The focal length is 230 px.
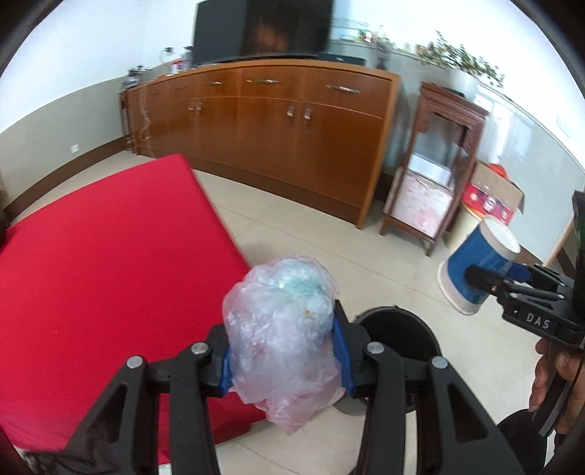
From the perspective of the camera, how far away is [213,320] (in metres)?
0.17

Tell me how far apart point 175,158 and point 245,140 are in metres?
0.77

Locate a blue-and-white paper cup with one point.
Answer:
(479, 248)

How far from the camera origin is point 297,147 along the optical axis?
3.297ft

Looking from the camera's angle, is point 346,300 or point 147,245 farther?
point 346,300

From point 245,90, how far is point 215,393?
49.41 inches

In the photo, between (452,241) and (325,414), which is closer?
(325,414)

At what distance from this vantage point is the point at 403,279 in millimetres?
847

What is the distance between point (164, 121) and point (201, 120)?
0.47 meters

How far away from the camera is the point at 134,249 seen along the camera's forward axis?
0.23m

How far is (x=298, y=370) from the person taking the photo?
83mm

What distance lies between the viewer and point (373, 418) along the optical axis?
0.04 meters

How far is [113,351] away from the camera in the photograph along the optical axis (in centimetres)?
13.5

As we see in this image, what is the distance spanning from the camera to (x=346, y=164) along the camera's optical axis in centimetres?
93.4

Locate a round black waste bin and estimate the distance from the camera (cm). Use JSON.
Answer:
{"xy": [420, 325], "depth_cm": 42.0}

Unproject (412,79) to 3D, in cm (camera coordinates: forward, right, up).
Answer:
(80.3, 68.8, 93.2)

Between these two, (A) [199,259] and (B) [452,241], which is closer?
(A) [199,259]

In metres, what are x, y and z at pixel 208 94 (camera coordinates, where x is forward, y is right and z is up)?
(1.047, -0.467, 0.930)

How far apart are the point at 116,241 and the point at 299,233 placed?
2.727 ft
